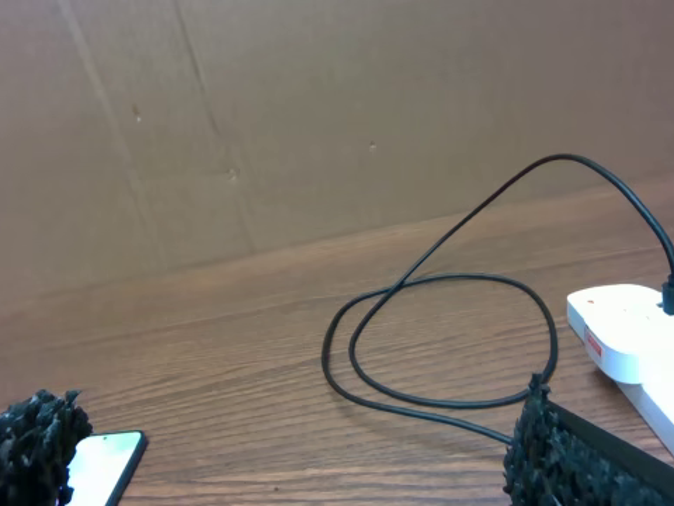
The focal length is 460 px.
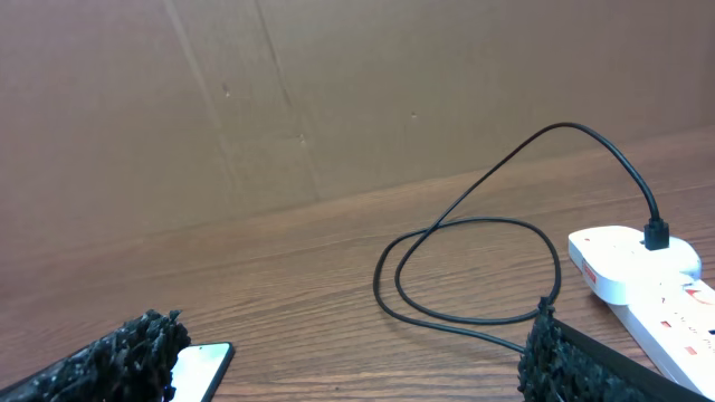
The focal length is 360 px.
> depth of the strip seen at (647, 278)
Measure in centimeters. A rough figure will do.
From where the picture was taken, the strip seen at (647, 278) is about 26 cm away.
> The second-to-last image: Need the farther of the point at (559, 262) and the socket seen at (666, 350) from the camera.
Out of the point at (559, 262) and the socket seen at (666, 350), the one further from the camera is the point at (559, 262).
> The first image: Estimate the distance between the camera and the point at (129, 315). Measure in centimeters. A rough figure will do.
Looking through the camera, the point at (129, 315) is about 57 cm away.
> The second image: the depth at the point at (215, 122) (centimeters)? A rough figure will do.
The distance between the camera and the point at (215, 122) comes out to 63 cm.
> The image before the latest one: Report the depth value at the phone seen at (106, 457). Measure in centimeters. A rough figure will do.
Judging by eye, the phone seen at (106, 457) is 35 cm from the camera.
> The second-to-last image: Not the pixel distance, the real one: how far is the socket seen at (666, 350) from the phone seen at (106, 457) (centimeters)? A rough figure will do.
Measured point to point, the socket seen at (666, 350) and the phone seen at (106, 457) are 39 cm apart.
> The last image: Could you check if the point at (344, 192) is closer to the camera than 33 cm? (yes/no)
no
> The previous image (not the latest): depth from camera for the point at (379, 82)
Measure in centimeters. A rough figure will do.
In camera coordinates, the point at (379, 82) has a depth of 56 cm.
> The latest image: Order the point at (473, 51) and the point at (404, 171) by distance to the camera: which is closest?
When the point at (473, 51) and the point at (404, 171) are compared by distance to the camera, the closer is the point at (473, 51).
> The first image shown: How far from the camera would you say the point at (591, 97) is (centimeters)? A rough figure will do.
The point at (591, 97) sits 56 cm from the camera.
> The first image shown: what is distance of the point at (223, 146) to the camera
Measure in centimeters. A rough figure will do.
The point at (223, 146) has a depth from the camera of 60 cm.
